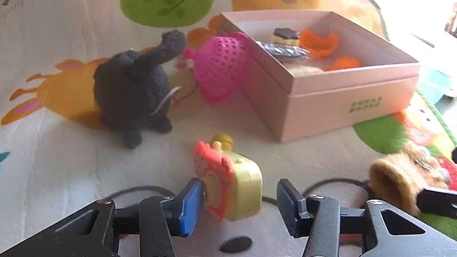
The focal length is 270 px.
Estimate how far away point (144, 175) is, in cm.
20.5
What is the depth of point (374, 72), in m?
0.24
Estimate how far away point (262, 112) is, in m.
0.27
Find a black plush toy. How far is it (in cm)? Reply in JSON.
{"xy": [134, 87], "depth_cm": 20.9}
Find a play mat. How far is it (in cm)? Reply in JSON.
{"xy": [58, 170], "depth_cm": 19.3}
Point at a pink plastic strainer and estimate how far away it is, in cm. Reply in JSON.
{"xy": [222, 65], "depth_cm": 25.6}
